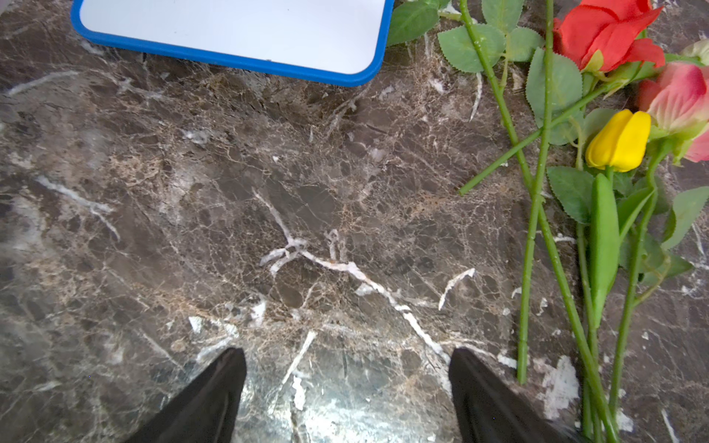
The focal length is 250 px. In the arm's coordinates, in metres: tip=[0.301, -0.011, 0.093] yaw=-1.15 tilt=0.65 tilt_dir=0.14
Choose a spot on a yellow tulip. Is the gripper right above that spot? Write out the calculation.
Yellow tulip: pixel (619, 141)
Spot straight below the gripper: (322, 316)
Error right in the picture ~ 0.229 m
Error up in the picture ~ 0.123 m
Picture right, in the arm's axes = (cos(yaw), sin(yaw)) = (cos(-1.15), sin(-1.15)) = (0.408, -0.913)
Picture up, in the arm's axes = (-sin(yaw), cos(yaw)) = (0.913, 0.408)
Move = error right * picture right + error up * picture up = 0.229 * (0.408, -0.913) + 0.123 * (0.913, 0.408) = (0.206, -0.159) m
Target = tip + move = (0.301, -0.011) + (0.206, -0.159) = (0.507, -0.170) m
Length of the move = sqrt(0.206**2 + (-0.159)**2) = 0.260 m
Lined up (within 0.02 m)? 0.260 >= 0.02, so no
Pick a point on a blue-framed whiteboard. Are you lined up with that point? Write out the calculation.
Blue-framed whiteboard: pixel (237, 30)
Spot straight below the gripper: (322, 316)
Error right in the picture ~ -0.061 m
Error up in the picture ~ 0.176 m
Picture right, in the arm's axes = (cos(yaw), sin(yaw)) = (cos(-1.15), sin(-1.15)) = (0.408, -0.913)
Picture up, in the arm's axes = (-sin(yaw), cos(yaw)) = (0.913, 0.408)
Move = error right * picture right + error up * picture up = -0.061 * (0.408, -0.913) + 0.176 * (0.913, 0.408) = (0.136, 0.128) m
Target = tip + move = (0.301, -0.011) + (0.136, 0.128) = (0.437, 0.117) m
Length of the move = sqrt(0.136**2 + 0.128**2) = 0.187 m
Lined up (within 0.02 m)? 0.187 >= 0.02, so no
